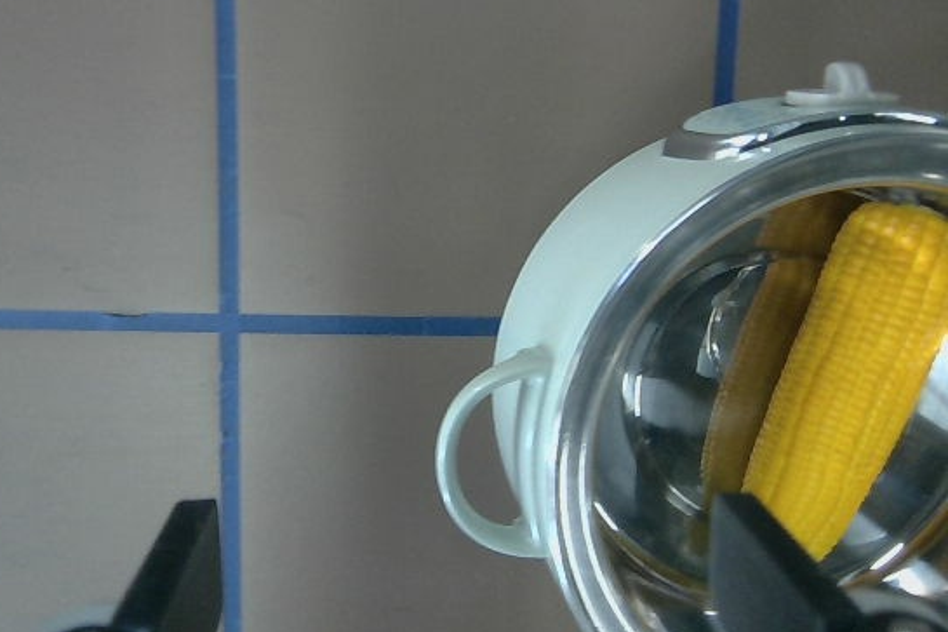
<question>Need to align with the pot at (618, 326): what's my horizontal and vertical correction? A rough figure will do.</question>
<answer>right 61 mm, up 13 mm</answer>
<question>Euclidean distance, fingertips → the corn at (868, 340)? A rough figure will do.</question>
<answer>229 mm</answer>
